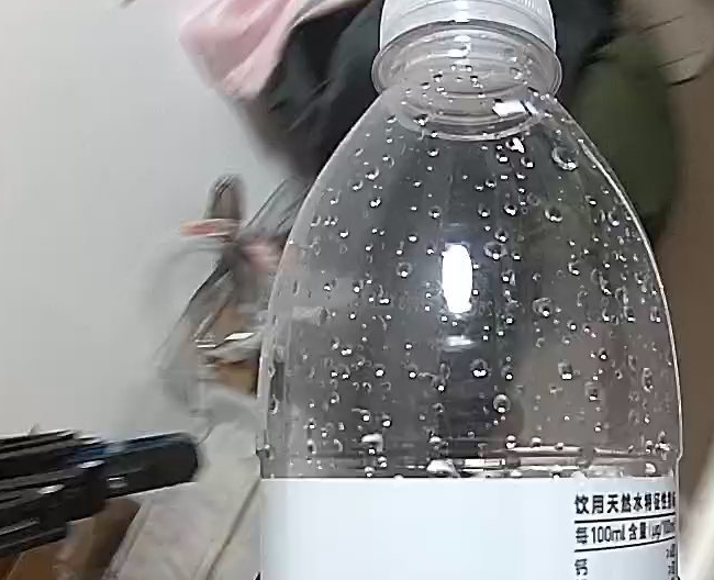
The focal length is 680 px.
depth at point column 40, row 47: 73 cm
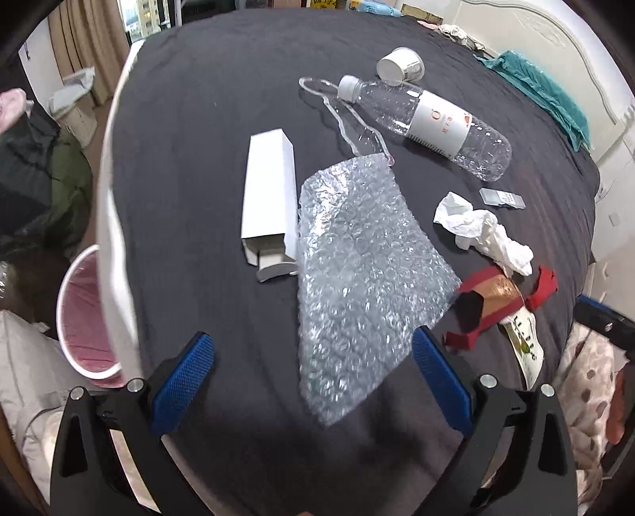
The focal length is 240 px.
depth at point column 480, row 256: 19 cm
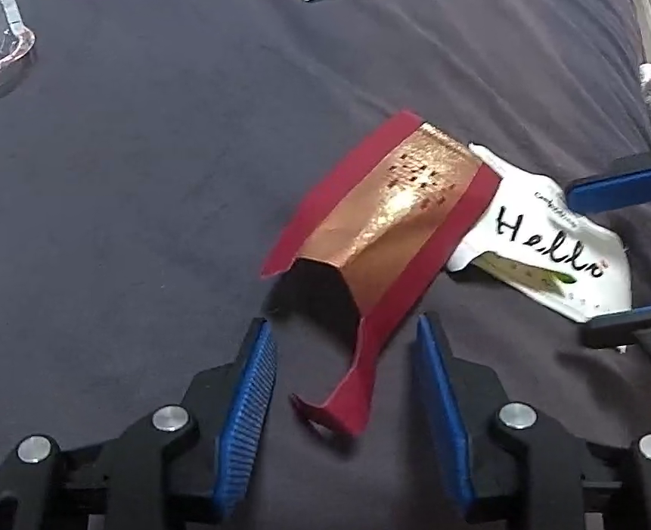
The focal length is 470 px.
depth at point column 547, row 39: 22 cm
